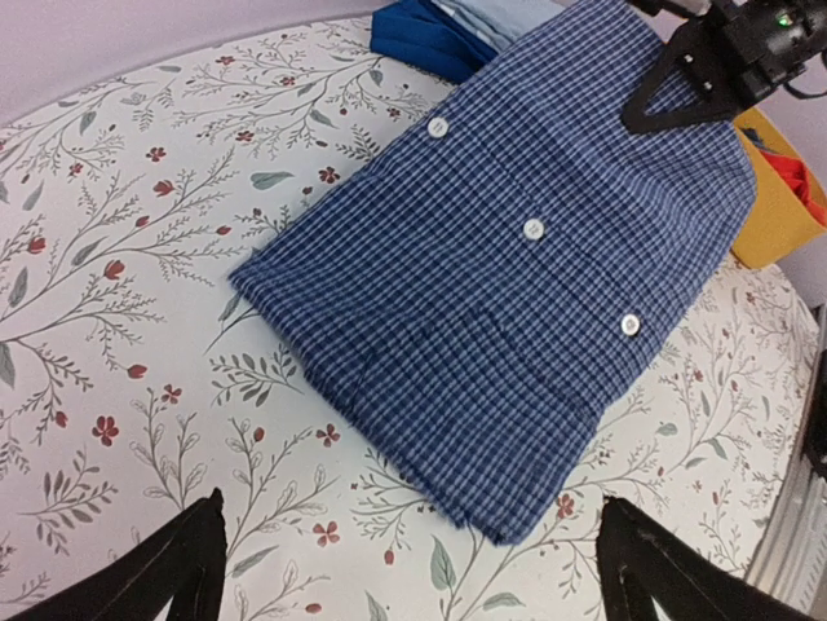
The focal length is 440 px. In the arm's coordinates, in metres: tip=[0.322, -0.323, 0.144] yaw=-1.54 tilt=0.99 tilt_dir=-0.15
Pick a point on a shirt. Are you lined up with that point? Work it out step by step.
Shirt: pixel (518, 259)
Going straight down, the gripper lands at: (341, 529)
Error right in the picture ≈ 0.083 m
Error up in the picture ≈ 0.142 m
Picture right, in the arm's axes = (cos(yaw), sin(yaw)) = (cos(-1.54), sin(-1.54)) = (0.031, -1.000)
Picture up, in the arm's axes = (-sin(yaw), cos(yaw)) = (1.000, 0.031)
Move = error right · picture right + error up · picture up = 0.083 · (0.031, -1.000) + 0.142 · (1.000, 0.031) = (0.145, -0.079) m
Goal = tip + move = (0.322, -0.323) + (0.145, -0.079) = (0.467, -0.402) m
Length of the move = √(0.145² + (-0.079)²) = 0.165 m
Lined up (within 0.02 m)? 0.165 ≥ 0.02, so no
